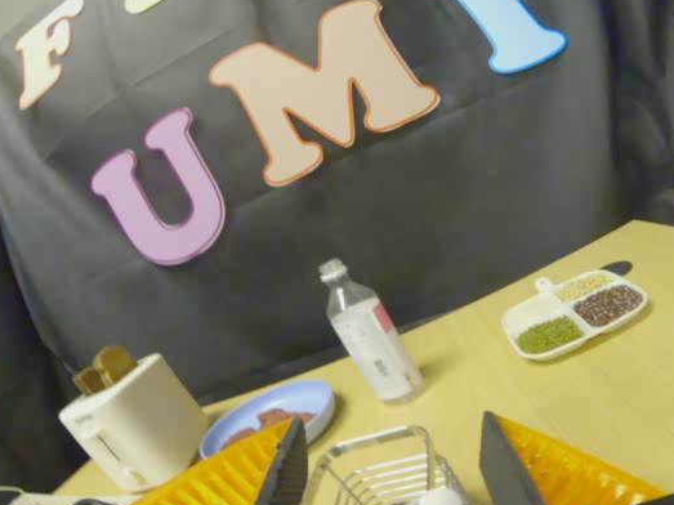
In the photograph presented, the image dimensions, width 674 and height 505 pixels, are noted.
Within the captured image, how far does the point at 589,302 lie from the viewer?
0.413 meters

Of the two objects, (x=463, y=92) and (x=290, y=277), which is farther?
(x=290, y=277)

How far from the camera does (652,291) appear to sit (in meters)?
0.380

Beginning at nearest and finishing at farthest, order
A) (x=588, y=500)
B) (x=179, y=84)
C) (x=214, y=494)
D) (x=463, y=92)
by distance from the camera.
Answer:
(x=588, y=500)
(x=214, y=494)
(x=463, y=92)
(x=179, y=84)

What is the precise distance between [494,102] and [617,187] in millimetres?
294

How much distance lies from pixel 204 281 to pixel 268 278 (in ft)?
0.483

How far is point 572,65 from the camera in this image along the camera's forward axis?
62.5cm

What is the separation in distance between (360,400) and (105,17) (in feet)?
3.830

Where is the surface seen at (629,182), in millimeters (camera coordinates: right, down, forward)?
(531, -154, 631)

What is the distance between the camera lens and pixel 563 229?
0.686 meters

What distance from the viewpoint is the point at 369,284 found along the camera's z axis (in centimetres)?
82.2

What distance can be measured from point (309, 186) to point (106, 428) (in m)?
0.600

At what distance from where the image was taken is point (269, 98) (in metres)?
0.788

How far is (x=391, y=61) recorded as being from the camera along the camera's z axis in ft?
2.418

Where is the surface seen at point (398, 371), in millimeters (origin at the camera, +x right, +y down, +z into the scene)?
(65, 150, 442)

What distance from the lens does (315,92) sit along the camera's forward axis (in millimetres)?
772

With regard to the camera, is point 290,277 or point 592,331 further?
point 290,277

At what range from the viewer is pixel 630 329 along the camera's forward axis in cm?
34.5

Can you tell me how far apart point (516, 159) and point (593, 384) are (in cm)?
52.5

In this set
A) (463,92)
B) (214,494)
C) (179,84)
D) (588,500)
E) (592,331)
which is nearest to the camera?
(588,500)

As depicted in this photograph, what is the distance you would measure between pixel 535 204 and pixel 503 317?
32.1 cm

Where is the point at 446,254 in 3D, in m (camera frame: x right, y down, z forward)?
(0.205, 0.004, 0.775)

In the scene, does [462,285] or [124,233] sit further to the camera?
[124,233]
